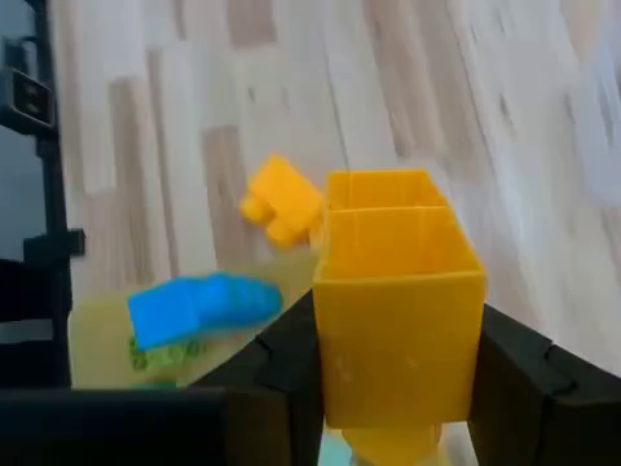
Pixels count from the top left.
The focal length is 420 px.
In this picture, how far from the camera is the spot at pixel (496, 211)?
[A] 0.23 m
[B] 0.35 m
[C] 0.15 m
B
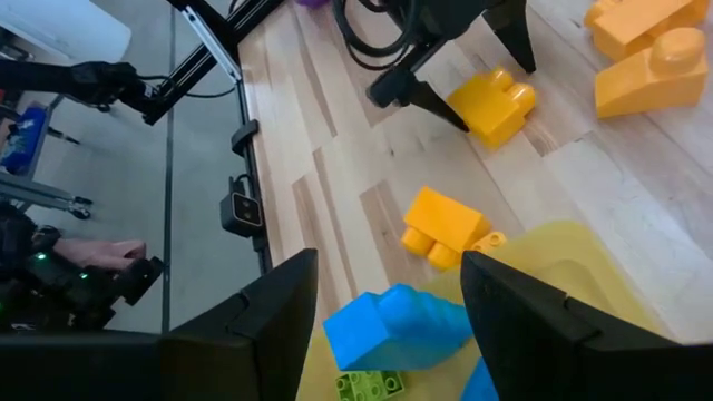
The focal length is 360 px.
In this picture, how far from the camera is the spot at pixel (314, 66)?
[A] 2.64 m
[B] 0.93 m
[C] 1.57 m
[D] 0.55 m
D
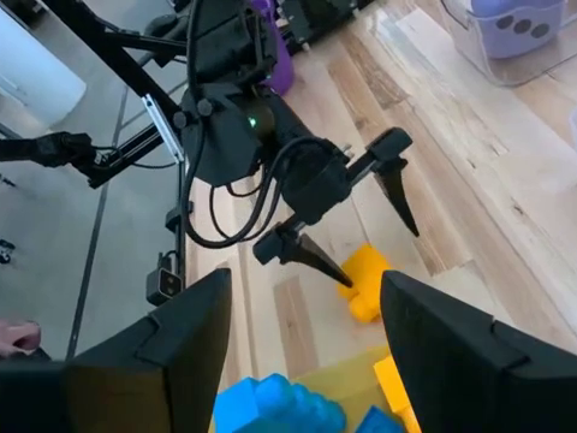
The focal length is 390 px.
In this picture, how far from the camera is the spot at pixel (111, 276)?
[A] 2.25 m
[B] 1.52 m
A
